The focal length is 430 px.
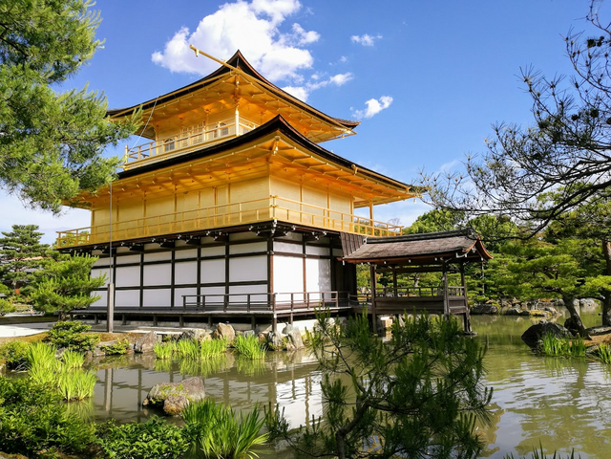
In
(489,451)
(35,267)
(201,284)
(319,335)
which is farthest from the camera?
(35,267)

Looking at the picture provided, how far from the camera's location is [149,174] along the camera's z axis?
1831 cm

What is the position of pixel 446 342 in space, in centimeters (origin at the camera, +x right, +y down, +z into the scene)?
(124, 100, 378)

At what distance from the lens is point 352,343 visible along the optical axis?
12.9 ft

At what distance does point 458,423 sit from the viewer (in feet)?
12.2

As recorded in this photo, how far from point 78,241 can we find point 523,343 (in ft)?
67.5

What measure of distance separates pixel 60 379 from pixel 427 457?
21.0 ft

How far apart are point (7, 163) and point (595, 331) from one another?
16.4 metres

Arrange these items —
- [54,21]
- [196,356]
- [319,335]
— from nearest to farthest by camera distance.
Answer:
[319,335]
[54,21]
[196,356]

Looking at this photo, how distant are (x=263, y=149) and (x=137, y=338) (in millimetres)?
7985

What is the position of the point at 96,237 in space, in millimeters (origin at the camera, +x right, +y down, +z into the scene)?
(-10561, 411, 21703)

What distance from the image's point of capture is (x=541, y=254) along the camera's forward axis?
15391 mm

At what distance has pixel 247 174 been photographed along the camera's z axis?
18.0 meters

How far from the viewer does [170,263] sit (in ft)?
63.3

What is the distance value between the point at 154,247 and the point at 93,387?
12.5 m

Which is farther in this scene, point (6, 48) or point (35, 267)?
point (35, 267)

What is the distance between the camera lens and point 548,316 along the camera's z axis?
27922 millimetres

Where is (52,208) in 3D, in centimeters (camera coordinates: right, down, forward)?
(-503, -41, 854)

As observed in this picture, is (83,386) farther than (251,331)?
No

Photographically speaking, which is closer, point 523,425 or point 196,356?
point 523,425

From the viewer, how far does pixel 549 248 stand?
15109 millimetres

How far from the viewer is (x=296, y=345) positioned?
14.0 metres

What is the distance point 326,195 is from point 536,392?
13722mm
